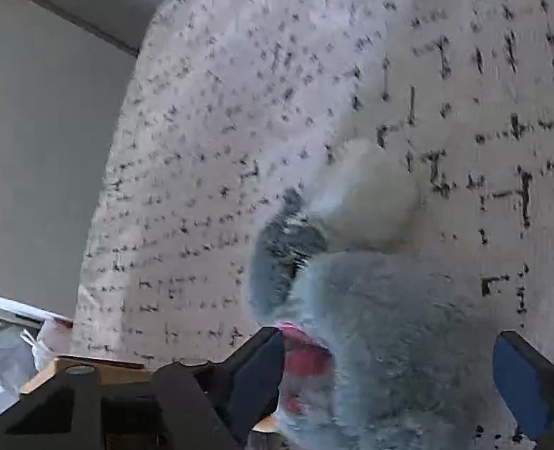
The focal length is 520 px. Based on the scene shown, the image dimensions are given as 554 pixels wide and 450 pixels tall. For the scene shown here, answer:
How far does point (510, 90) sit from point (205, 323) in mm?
258

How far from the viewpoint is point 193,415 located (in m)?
0.079

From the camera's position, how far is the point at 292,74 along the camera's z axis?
0.373 meters

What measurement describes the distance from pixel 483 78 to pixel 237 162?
0.210m

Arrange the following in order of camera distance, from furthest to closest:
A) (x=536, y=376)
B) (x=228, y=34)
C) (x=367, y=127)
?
1. (x=228, y=34)
2. (x=367, y=127)
3. (x=536, y=376)

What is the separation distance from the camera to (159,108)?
22.64 inches

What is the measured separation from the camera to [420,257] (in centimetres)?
22.9

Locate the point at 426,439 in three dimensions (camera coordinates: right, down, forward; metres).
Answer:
(0.045, 0.068, 0.151)

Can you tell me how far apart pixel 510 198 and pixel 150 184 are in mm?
403

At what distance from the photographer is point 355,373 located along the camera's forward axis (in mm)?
164

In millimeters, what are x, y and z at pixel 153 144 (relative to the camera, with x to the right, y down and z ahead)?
(-137, -86, 560)

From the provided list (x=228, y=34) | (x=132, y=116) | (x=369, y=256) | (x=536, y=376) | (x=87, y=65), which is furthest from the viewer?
(x=87, y=65)

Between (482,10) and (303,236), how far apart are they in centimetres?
14.7

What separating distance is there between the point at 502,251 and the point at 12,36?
5.492 feet

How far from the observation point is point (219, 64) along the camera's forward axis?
19.35 inches

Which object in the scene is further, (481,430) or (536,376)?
(481,430)

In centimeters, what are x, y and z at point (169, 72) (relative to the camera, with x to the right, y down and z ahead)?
(-12.9, -17.3, 58.3)

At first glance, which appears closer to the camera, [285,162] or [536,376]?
[536,376]

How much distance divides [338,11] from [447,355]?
0.272 metres

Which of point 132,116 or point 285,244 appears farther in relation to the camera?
point 132,116

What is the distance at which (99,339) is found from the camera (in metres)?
0.532

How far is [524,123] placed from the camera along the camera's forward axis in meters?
0.203

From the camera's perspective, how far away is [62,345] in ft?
4.661
